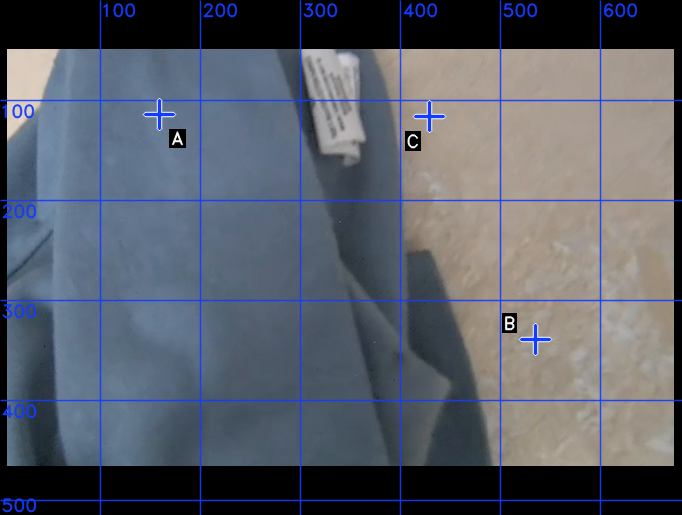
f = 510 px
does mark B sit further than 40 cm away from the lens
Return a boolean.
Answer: false
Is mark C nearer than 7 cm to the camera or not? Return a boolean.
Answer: false
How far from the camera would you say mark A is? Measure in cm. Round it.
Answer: 12 cm
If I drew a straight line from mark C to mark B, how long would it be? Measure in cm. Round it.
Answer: 6 cm
